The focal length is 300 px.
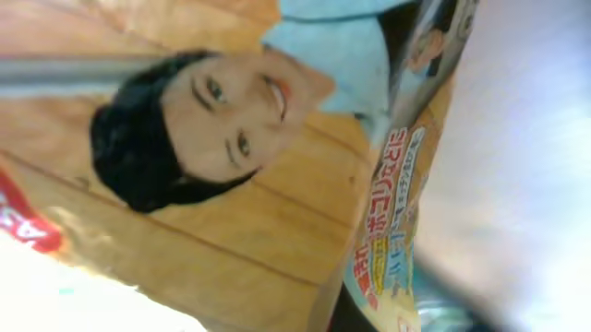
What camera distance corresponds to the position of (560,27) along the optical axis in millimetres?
121

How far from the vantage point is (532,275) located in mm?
254

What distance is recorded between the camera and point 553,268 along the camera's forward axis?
0.23 meters

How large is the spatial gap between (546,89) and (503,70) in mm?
21

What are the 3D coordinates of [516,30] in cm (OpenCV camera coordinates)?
(10.2, -6.1, 13.5)

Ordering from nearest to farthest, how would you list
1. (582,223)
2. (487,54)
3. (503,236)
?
(487,54), (582,223), (503,236)

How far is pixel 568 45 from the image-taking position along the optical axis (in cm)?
12.3

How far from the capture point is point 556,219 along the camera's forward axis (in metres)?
0.19

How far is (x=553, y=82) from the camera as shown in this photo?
0.450 feet

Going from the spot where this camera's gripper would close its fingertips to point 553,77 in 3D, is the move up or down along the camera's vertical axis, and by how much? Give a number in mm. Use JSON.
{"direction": "up", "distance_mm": 75}

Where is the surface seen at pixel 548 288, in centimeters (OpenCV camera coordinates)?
(21.2, 10.2, 24.5)

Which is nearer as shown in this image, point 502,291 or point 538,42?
point 538,42

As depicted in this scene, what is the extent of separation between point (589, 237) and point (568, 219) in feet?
0.04

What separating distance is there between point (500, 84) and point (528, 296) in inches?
9.17

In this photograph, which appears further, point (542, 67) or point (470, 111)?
point (470, 111)

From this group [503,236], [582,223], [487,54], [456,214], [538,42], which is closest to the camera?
[538,42]

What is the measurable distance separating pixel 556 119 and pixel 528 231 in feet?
0.37

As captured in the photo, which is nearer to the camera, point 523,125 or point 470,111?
point 523,125

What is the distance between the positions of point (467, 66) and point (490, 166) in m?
0.08

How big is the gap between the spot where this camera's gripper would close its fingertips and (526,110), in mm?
153

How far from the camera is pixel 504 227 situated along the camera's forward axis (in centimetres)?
24.2

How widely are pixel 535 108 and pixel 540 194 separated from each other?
6.8 cm

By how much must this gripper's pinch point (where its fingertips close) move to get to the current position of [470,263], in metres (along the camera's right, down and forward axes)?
(0.201, 0.077, 0.240)

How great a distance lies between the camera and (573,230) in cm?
18.6

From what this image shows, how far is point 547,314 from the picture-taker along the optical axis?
27.2 centimetres

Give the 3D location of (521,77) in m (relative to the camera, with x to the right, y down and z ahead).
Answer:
(0.114, -0.044, 0.148)
